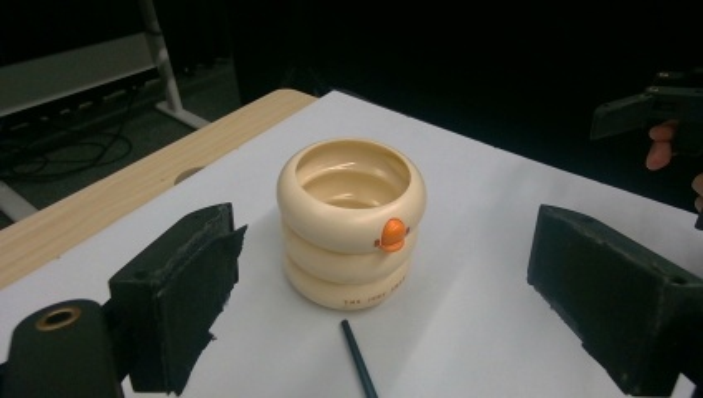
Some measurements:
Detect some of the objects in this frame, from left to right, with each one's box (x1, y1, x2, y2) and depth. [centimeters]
- cream ceramic cup: [277, 138, 426, 310]; 21.3 cm
- dark green pen: [342, 320, 378, 398]; 23.2 cm

